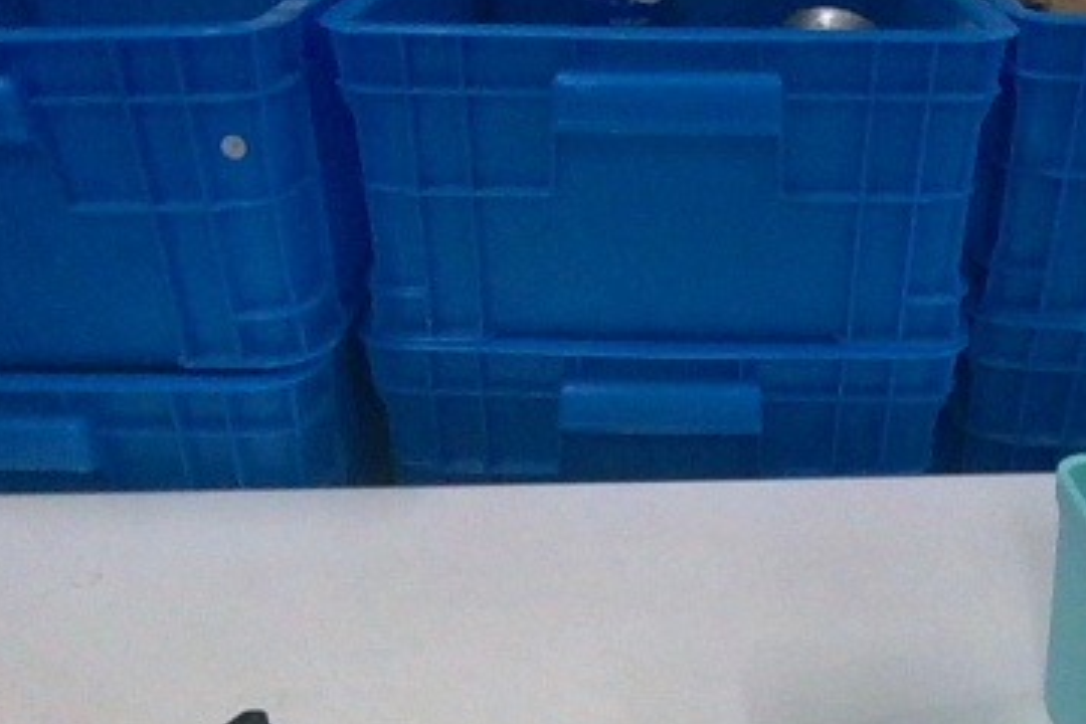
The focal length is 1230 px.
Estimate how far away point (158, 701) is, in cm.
47.3
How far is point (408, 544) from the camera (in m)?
0.561
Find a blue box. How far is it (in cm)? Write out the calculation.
Position in the image: (719, 173)
Edges: (357, 125), (981, 125)
Span in the image = 981 - 357 = 624 px
Real span ≈ 29.1 cm
Depth = focal length · real span / span in the image = 1230 · 29.1 / 624 = 57.4 cm
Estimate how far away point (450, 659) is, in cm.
49.4
